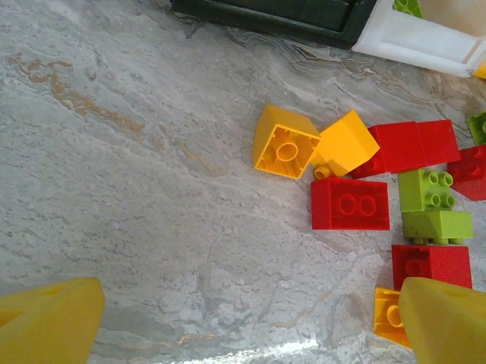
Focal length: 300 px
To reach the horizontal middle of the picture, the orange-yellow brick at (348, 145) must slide left.
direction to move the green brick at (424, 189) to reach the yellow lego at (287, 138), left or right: left
